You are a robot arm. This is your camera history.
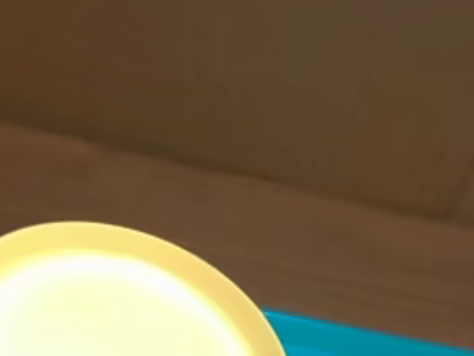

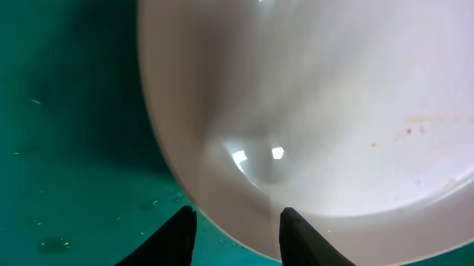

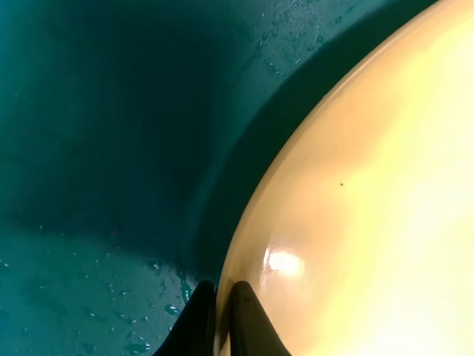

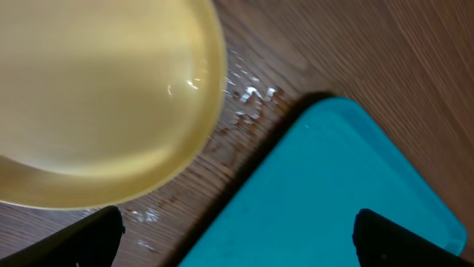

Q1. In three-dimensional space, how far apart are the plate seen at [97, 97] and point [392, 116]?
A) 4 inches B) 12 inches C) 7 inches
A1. B) 12 inches

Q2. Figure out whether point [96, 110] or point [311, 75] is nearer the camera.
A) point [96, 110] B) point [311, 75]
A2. A) point [96, 110]

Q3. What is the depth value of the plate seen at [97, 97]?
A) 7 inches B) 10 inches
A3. A) 7 inches

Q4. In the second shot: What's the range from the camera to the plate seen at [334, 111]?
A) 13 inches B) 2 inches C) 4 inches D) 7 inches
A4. C) 4 inches

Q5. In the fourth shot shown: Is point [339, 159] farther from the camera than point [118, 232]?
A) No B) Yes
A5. B) Yes

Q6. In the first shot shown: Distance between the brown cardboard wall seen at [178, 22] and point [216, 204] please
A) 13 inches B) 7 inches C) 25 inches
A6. B) 7 inches

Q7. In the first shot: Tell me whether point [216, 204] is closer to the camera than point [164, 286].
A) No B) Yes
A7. A) No

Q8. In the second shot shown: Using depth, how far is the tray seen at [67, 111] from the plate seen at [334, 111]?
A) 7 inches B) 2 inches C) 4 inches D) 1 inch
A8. C) 4 inches

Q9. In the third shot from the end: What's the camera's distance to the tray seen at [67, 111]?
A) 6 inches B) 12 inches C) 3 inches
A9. C) 3 inches

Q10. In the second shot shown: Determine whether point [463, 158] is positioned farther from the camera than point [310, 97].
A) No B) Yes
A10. B) Yes

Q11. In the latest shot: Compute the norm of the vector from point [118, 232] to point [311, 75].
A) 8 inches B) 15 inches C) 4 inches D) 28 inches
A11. A) 8 inches

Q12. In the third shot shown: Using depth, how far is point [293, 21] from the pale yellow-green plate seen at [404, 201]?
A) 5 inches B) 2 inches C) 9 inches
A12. B) 2 inches

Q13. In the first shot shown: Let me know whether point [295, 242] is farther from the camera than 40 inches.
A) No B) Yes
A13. A) No

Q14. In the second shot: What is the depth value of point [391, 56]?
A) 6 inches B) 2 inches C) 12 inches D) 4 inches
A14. D) 4 inches

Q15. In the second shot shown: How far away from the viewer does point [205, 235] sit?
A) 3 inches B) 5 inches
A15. B) 5 inches

